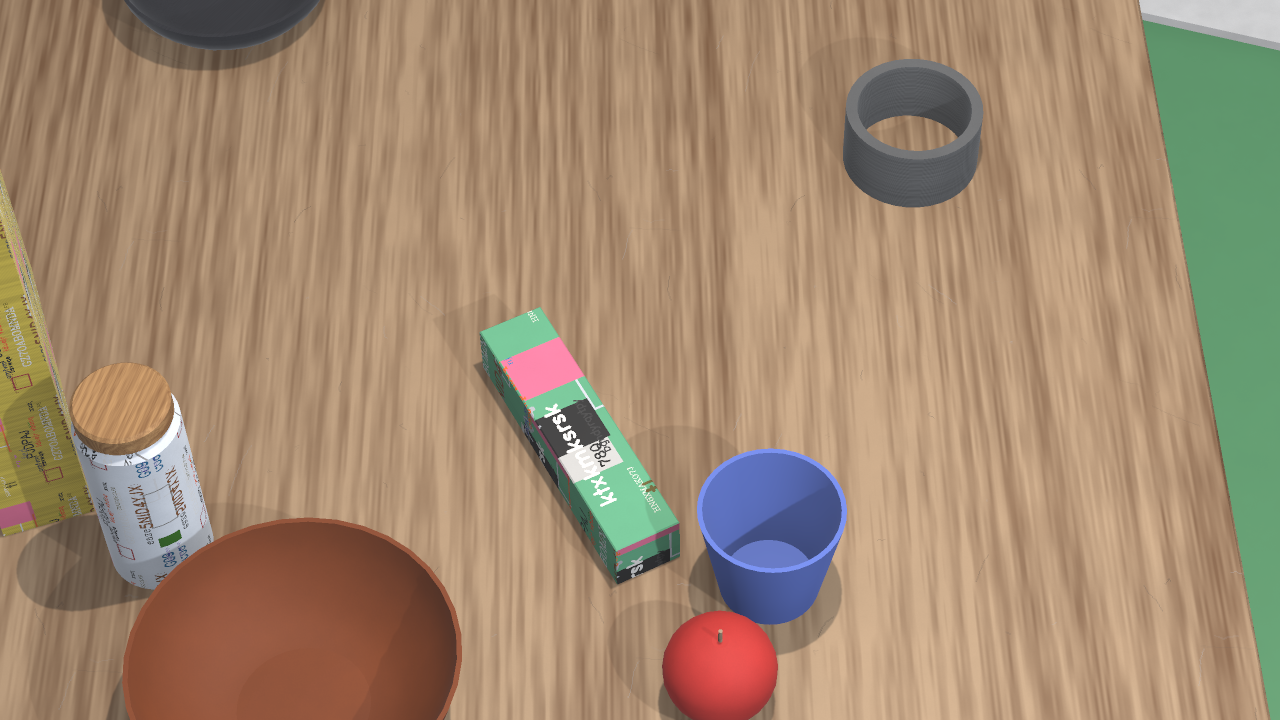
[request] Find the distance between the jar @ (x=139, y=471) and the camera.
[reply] approximately 4.8 feet
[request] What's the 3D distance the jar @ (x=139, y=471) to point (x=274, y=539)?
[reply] approximately 0.3 feet
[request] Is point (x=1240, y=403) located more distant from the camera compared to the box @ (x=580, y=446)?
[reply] yes
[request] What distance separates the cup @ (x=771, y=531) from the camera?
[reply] approximately 5.2 feet
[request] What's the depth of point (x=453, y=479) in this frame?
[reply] approximately 5.3 feet
